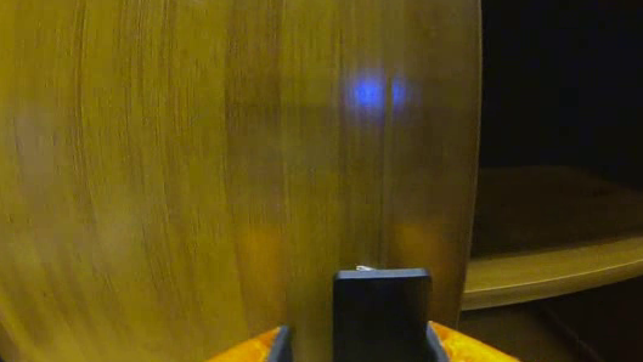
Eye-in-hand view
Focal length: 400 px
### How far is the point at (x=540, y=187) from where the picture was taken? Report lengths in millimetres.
303 millimetres

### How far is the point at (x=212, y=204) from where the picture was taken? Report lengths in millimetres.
135 millimetres

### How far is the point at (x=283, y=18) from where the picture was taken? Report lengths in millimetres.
115 millimetres

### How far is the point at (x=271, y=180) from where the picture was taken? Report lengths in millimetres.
132 millimetres

